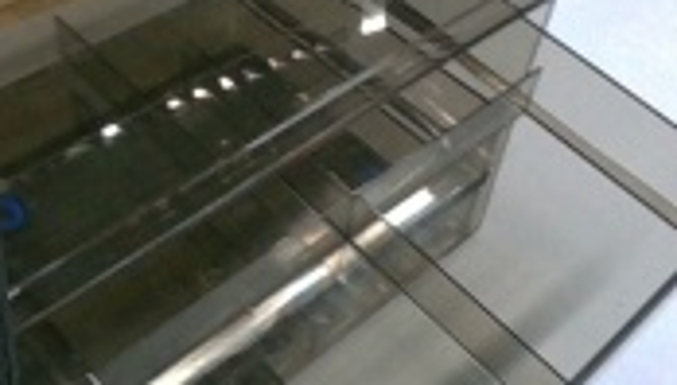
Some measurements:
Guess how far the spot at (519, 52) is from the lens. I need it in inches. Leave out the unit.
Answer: 9.0
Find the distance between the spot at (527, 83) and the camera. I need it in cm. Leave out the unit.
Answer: 23.1
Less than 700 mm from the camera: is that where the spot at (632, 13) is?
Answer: yep
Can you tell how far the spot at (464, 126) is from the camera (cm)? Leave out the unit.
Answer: 21.8
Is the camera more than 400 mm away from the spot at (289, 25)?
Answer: nope
